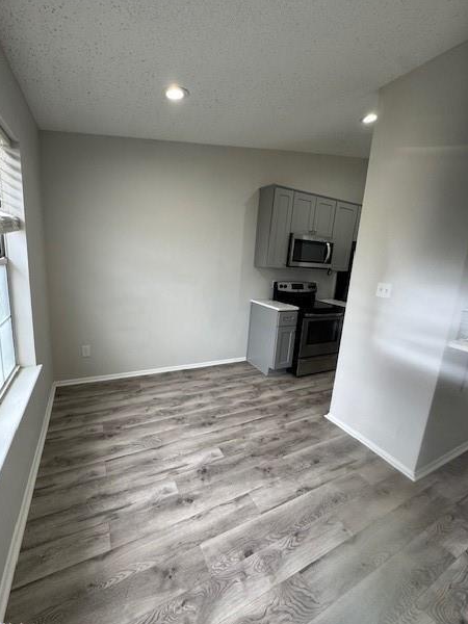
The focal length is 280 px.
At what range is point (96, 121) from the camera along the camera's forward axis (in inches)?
90.3

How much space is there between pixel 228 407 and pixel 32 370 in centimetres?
165

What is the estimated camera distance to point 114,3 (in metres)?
1.20

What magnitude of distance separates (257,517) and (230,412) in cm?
105

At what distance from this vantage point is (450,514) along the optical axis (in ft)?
5.69

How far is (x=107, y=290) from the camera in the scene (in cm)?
290

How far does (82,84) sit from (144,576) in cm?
284

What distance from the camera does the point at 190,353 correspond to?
3485mm

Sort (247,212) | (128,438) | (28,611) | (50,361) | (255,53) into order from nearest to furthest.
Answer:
(28,611) < (255,53) < (128,438) < (50,361) < (247,212)

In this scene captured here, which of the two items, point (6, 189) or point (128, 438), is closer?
point (6, 189)

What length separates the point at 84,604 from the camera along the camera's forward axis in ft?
3.84

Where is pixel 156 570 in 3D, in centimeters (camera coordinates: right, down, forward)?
(-36, 121, 132)

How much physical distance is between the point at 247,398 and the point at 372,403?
118 centimetres

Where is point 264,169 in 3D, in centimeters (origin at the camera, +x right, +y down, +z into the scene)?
(37, -174, 334)

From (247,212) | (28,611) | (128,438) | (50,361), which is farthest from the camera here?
(247,212)

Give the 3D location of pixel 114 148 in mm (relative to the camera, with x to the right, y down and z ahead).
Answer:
(-1167, -1605, 2643)

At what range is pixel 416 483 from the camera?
6.43 feet

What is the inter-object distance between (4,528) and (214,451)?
1250mm

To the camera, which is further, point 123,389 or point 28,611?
point 123,389

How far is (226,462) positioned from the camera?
202 centimetres

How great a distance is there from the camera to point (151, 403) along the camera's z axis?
2.69 metres

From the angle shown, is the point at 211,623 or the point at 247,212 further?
the point at 247,212

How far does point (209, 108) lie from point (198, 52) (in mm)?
650
